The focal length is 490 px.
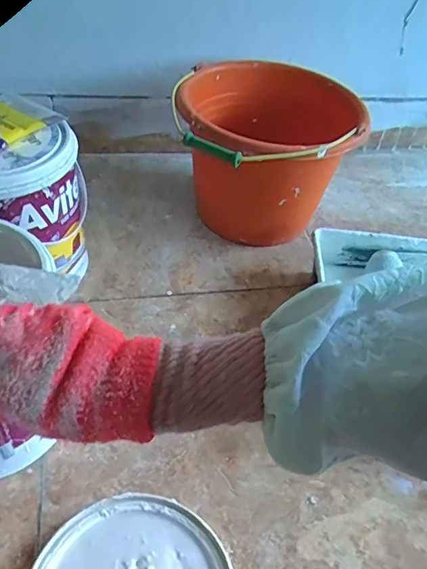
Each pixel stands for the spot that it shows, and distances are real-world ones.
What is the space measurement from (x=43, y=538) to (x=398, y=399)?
0.364 metres

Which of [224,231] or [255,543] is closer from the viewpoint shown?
[255,543]

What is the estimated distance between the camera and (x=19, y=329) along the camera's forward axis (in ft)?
0.996

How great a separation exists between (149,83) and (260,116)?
0.198 meters

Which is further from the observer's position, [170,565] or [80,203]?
[80,203]

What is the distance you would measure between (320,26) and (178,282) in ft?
2.228

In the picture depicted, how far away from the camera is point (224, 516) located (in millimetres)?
474

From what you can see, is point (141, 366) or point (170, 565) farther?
point (170, 565)

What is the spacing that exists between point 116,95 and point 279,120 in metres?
0.283

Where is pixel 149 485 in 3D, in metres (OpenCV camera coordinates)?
(-0.064, 0.203, 0.489)

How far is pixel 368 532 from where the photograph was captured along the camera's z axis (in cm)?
47.7

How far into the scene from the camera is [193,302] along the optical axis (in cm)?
66.9

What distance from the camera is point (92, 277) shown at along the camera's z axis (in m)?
0.684

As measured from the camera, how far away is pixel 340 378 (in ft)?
0.863

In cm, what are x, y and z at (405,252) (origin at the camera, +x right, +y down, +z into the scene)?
(27.5, -4.7, 70.0)

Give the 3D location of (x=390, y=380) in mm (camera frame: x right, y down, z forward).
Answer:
(90, 49, 249)

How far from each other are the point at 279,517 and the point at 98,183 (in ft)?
1.980

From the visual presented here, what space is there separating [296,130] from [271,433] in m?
0.645

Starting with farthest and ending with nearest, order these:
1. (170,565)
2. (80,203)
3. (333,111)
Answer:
(333,111) > (80,203) > (170,565)

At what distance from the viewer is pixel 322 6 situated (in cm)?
98.9

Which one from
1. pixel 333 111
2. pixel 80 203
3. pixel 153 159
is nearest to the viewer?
pixel 80 203

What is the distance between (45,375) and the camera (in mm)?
287

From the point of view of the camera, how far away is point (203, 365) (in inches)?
11.70
